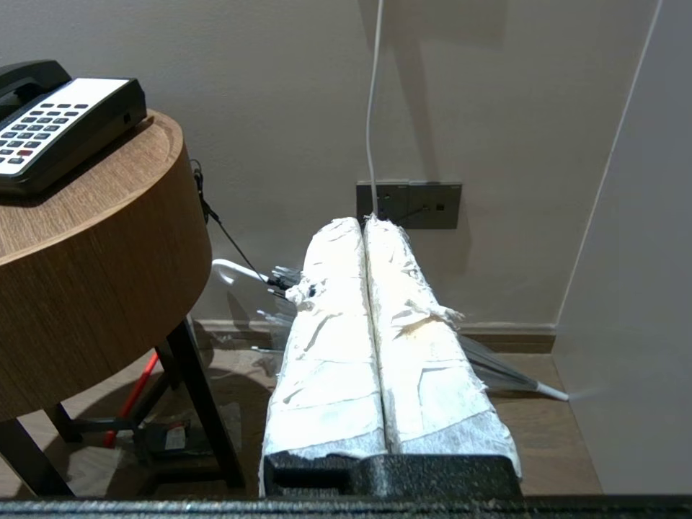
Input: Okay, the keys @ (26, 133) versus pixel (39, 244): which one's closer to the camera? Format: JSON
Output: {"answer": "pixel (39, 244)"}
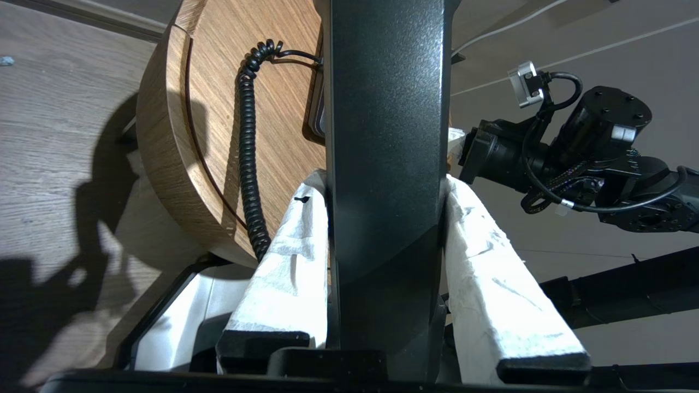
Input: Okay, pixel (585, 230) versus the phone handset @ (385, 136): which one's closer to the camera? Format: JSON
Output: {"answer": "phone handset @ (385, 136)"}
